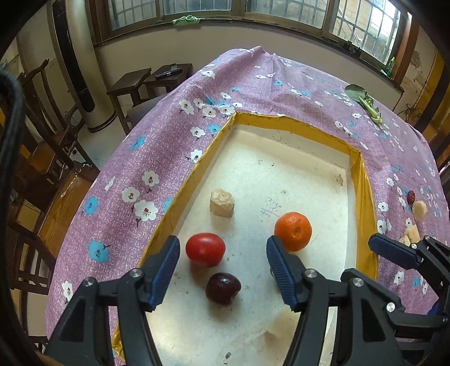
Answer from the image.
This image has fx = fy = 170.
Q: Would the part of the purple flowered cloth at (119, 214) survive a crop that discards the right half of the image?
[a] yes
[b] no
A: a
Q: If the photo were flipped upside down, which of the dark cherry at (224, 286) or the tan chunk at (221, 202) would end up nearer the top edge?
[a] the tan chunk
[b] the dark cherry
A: b
